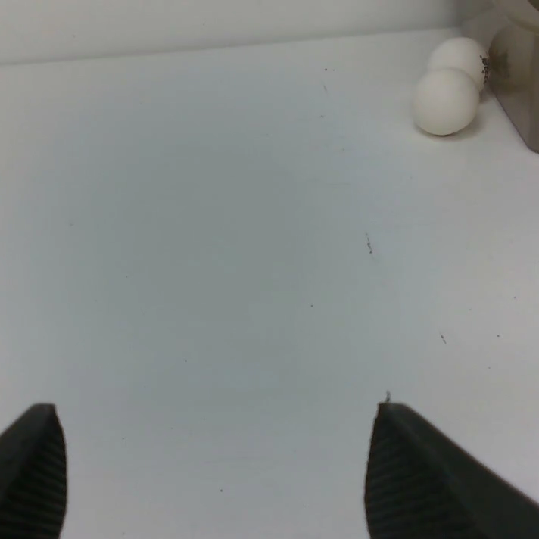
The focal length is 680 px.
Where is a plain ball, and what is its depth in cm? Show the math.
Position in the image: (447, 95)
Edge pixels: (412, 101), (478, 101)
Size in the image = 478 - 412 = 66 px
Actual size ≈ 3.8 cm
Distance = focal length · actual size / size in the image = 680 · 3.8 / 66 = 39.2 cm
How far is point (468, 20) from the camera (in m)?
0.500
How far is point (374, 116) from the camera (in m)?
0.457
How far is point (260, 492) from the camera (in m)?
0.258
